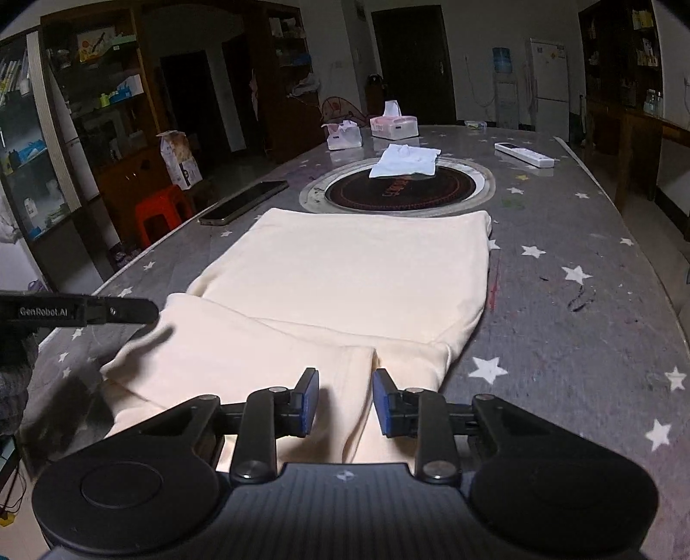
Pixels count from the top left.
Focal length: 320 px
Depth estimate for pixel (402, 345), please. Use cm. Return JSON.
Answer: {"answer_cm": 18.3}
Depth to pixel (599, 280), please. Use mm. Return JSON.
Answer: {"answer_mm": 223}
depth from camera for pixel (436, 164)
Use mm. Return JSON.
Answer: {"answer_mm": 535}
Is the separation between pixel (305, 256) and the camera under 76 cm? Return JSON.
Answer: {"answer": true}
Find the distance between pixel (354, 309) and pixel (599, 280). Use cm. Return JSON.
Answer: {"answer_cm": 22.7}
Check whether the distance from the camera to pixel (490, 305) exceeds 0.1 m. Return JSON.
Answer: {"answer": true}
